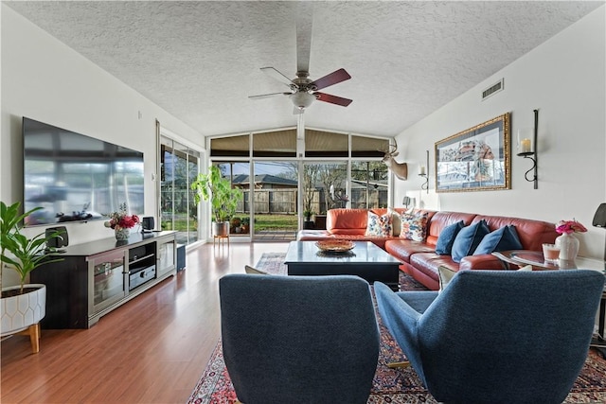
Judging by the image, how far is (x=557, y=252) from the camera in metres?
2.25

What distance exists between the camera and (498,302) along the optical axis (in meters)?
1.15

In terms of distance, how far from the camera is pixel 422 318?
4.50 feet

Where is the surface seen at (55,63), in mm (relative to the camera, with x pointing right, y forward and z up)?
(-2312, 2869, 1291)

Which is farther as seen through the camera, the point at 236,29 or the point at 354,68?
the point at 354,68

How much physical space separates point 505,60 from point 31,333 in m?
4.95

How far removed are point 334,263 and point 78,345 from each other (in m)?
2.12

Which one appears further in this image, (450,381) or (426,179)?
(426,179)

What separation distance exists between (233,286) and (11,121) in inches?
103

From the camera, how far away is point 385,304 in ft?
5.70

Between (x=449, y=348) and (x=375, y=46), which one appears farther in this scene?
(x=375, y=46)

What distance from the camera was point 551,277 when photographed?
1.14m

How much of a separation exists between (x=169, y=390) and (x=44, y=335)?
147 centimetres

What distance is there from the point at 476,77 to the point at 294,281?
3.93 meters

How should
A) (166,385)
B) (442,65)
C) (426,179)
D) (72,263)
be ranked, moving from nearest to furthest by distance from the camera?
(166,385) → (72,263) → (442,65) → (426,179)

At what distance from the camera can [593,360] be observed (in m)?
2.08

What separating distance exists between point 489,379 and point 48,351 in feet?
9.12

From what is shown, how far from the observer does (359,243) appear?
4238mm

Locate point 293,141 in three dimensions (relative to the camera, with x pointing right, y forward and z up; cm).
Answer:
(-25, 764, 151)

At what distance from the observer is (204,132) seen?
23.0ft

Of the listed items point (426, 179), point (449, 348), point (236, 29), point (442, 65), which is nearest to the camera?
point (449, 348)

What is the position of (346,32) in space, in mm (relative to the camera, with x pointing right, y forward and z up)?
(440, 3137, 1730)

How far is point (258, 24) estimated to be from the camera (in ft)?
9.85
